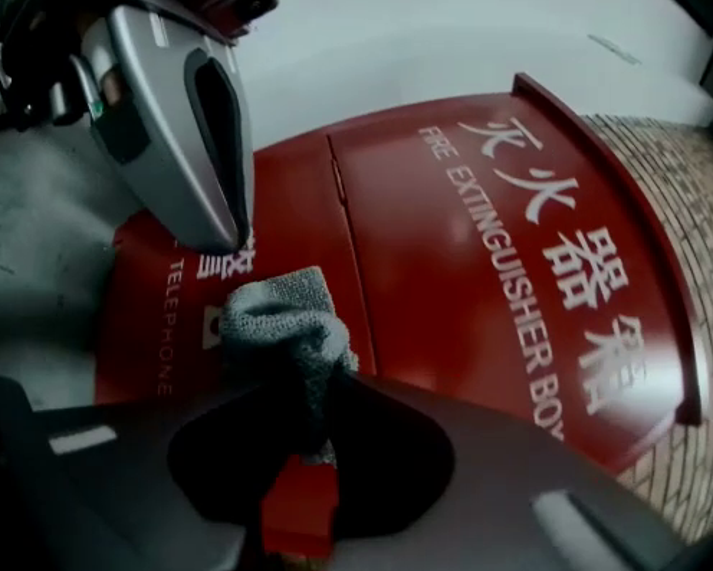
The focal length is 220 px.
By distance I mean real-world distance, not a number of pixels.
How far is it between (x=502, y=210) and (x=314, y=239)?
124 millimetres

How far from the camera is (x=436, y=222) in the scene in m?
0.130

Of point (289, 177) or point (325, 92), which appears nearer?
point (289, 177)

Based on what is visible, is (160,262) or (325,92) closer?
(160,262)

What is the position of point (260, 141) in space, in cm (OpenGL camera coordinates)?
(-18.7, 29.3, -35.8)

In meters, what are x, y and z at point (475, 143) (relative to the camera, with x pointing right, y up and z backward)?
(0.097, 0.107, -0.143)

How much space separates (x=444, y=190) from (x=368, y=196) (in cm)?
5.1

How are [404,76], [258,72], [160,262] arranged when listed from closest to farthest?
[160,262]
[258,72]
[404,76]

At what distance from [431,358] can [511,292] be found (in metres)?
0.056

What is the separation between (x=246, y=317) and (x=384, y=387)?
72 mm

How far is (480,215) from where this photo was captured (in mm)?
126

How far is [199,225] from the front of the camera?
0.221 ft

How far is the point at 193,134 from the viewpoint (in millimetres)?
50

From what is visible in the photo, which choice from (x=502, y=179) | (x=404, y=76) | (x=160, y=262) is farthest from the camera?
(x=404, y=76)

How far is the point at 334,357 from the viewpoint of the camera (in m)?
0.105

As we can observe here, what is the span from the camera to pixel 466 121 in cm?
15.2

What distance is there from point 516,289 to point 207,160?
0.519 ft

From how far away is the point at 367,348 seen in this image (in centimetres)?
11.5

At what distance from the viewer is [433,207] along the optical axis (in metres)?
0.133

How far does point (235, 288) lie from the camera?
5.49 inches

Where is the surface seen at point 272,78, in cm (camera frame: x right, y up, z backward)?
(-13.2, 35.9, -26.2)

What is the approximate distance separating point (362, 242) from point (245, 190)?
0.075m

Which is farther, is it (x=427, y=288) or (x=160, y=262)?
(x=160, y=262)
